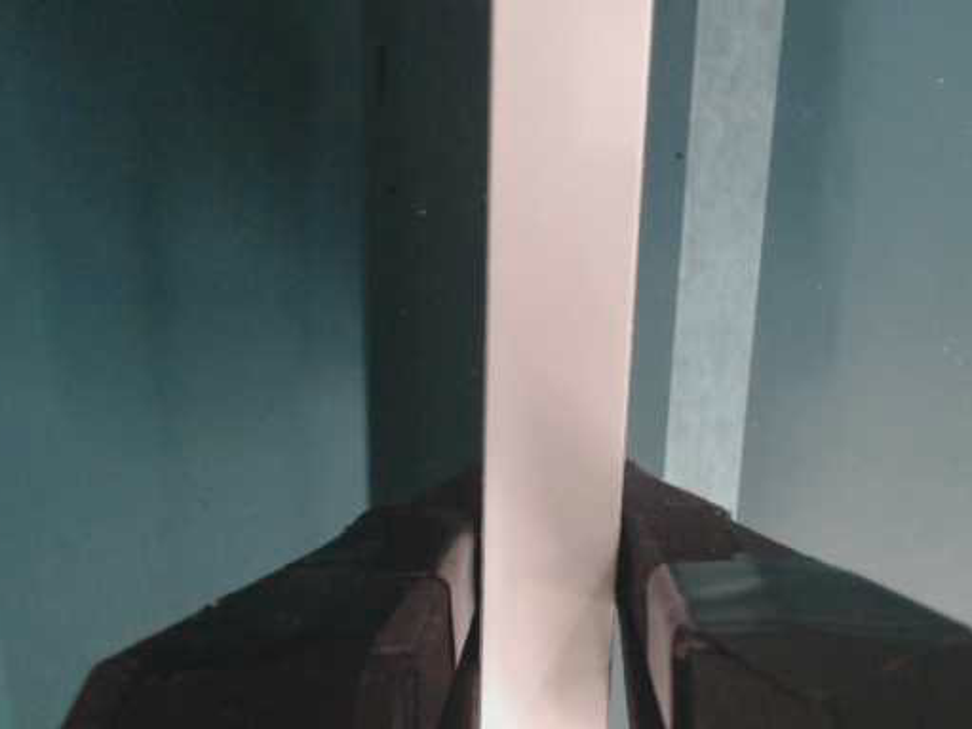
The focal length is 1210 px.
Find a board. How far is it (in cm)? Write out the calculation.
Location: (565, 286)
Edges: (484, 429), (627, 432)
Size in the image = √((627 − 484)² + (432 − 429)²) = 143 px
Actual size ≈ 1.5 cm
Distance = focal length × actual size / size in the image = 1210 × 1.5 / 143 = 12.7 cm
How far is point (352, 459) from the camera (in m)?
0.192
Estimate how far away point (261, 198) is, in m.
0.177
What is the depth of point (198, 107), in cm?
17.2
